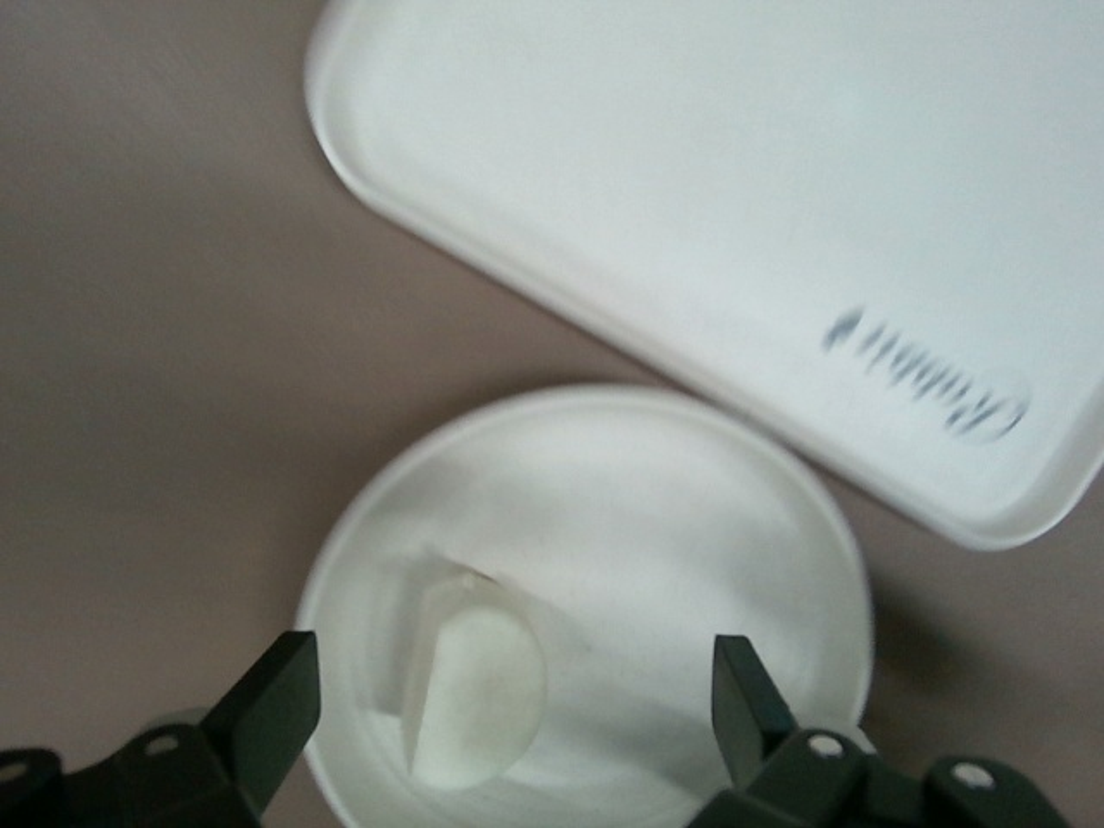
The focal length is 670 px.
(1) How long is the bun seen at (475, 678) in reality?
Solution: 6.8 cm
(2) What's the camera depth reading for the tray seen at (690, 192)?
Solution: 21.2 cm
(3) Jaw opening for the bun seen at (475, 678)?
Solution: 4.7 cm
(4) Tell me how far into the scene the bun seen at (475, 678) sits, measured from the camera.
Solution: 21.6 cm
(5) dist the bun seen at (475, 678) to the plate seen at (690, 520)?
Solution: 9.0 cm
